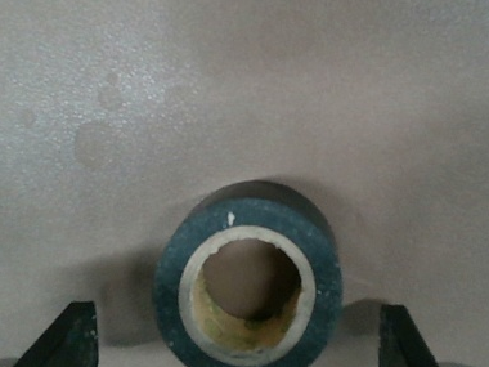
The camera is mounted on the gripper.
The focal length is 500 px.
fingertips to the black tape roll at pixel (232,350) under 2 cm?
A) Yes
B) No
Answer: B) No
